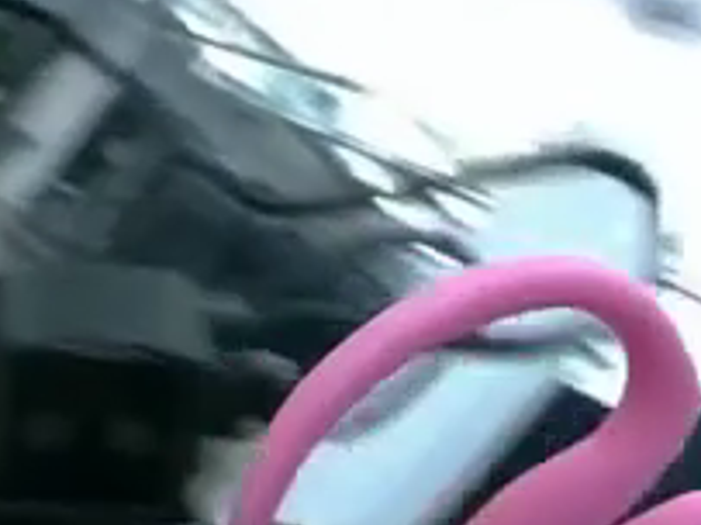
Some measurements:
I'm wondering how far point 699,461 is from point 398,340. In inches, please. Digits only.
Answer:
18.7
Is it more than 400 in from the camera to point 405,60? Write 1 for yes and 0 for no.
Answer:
0
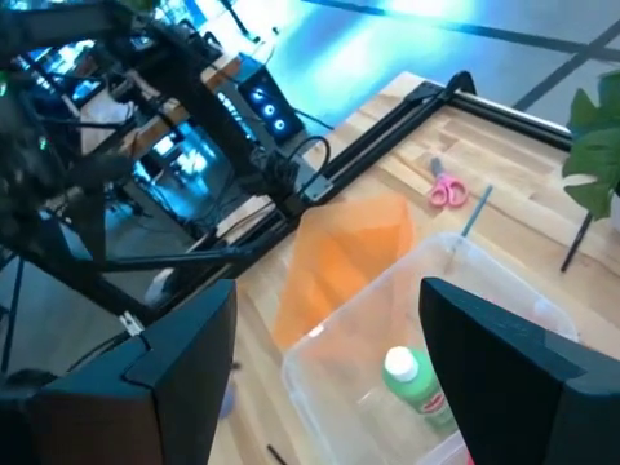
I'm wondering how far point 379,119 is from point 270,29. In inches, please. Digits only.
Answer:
150.5
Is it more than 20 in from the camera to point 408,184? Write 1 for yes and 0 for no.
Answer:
1
